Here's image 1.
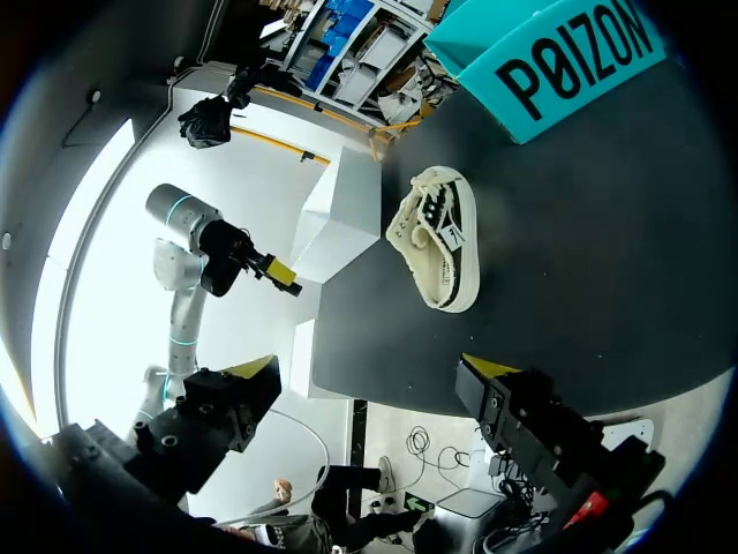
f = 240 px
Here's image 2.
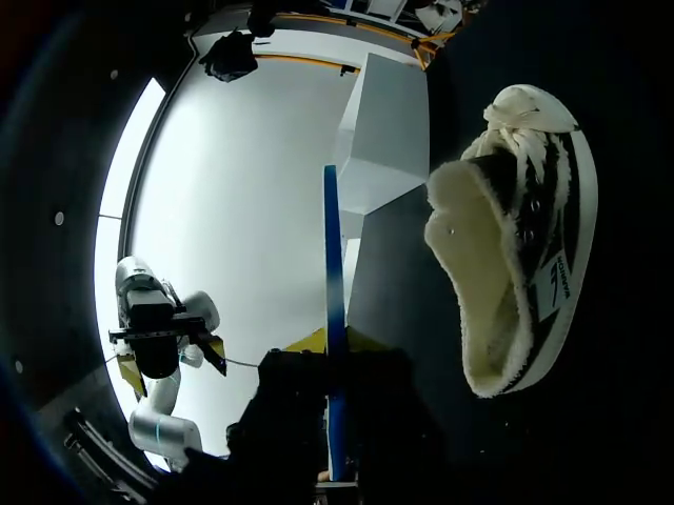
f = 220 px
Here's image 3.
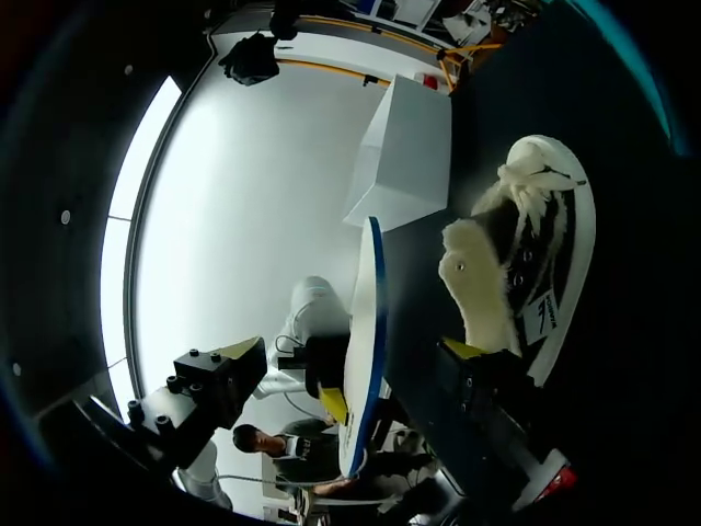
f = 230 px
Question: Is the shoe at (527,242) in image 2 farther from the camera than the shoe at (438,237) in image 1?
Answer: No

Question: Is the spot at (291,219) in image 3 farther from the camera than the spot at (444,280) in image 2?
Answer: Yes

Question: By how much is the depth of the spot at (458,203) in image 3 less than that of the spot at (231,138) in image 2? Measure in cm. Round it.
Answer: 105 cm

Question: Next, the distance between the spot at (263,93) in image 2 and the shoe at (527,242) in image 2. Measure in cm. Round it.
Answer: 197 cm

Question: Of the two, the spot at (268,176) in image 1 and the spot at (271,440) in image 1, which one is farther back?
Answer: The spot at (268,176) in image 1

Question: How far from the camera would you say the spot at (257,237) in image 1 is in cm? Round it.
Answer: 163 cm

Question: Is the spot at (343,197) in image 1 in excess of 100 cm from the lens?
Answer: No

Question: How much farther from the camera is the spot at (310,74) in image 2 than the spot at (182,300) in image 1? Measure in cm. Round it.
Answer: 103 cm

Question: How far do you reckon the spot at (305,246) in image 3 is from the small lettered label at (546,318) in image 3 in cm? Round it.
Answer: 150 cm

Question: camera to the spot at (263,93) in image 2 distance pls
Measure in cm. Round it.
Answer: 140 cm

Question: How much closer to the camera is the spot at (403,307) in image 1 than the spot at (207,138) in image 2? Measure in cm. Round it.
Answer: 92 cm

